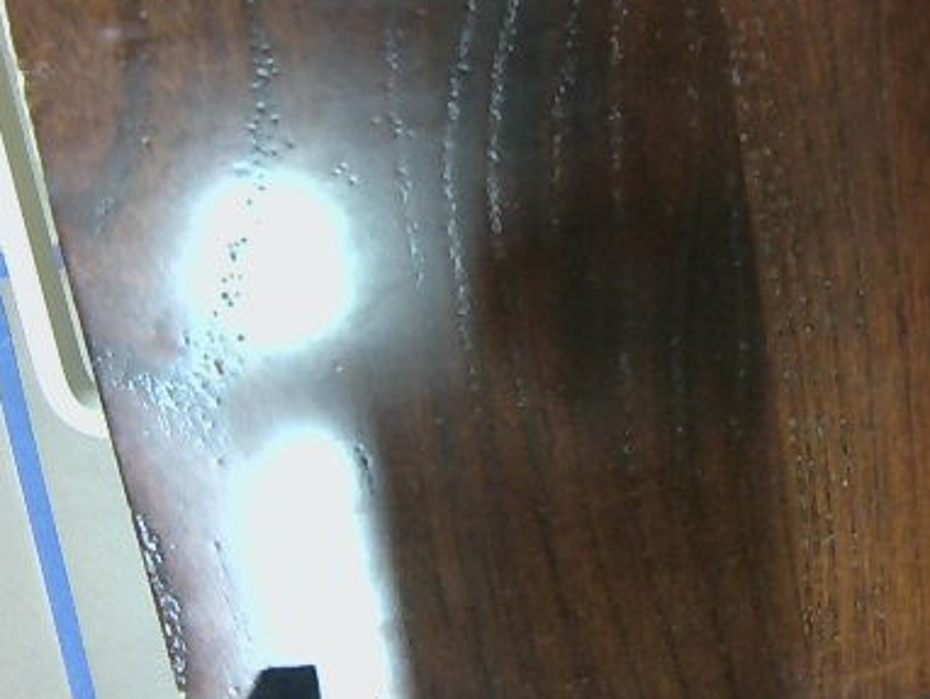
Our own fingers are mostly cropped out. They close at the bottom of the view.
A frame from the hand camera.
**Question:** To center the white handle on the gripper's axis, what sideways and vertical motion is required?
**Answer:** Roughly 172 millimetres to the left and 28 millimetres up.

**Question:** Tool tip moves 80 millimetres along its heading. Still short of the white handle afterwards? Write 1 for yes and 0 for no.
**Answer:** 1

